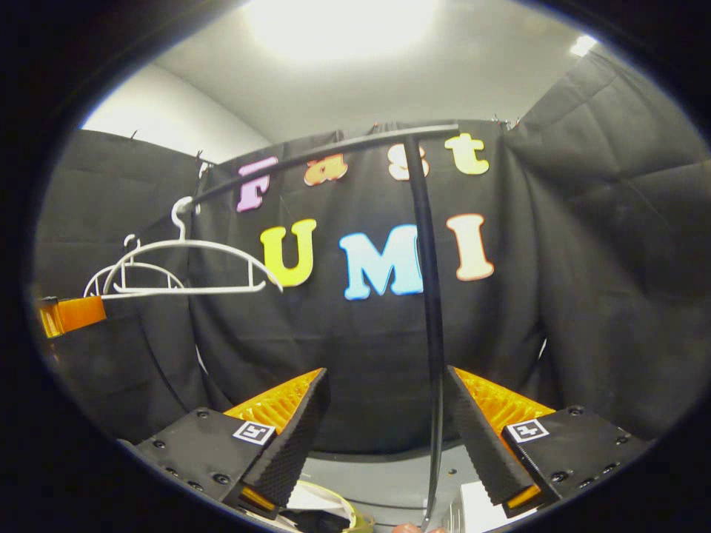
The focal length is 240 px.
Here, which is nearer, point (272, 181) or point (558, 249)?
point (558, 249)

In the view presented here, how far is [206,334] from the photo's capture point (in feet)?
3.188

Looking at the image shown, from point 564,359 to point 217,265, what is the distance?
1562 mm

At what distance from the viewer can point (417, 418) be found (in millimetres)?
819

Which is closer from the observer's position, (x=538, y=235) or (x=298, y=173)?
(x=538, y=235)

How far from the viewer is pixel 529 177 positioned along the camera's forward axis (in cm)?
75.7

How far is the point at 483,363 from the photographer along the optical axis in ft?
2.665

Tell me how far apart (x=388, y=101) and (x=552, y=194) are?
2464 mm

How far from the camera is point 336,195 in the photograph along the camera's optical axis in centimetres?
102.4

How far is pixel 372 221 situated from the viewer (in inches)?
38.14

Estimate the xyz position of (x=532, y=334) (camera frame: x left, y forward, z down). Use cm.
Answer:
(-71.6, 73.2, 32.3)

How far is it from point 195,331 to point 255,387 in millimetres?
443

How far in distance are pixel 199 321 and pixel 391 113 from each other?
309.0cm

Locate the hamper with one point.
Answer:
(326, 514)

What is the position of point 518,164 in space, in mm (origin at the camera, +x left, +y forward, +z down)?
(-730, 799, -549)

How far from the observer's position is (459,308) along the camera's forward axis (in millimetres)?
833

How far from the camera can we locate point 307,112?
229.8 centimetres

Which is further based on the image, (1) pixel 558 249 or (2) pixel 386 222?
(2) pixel 386 222

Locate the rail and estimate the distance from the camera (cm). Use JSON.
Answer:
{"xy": [326, 152], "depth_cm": 25.8}
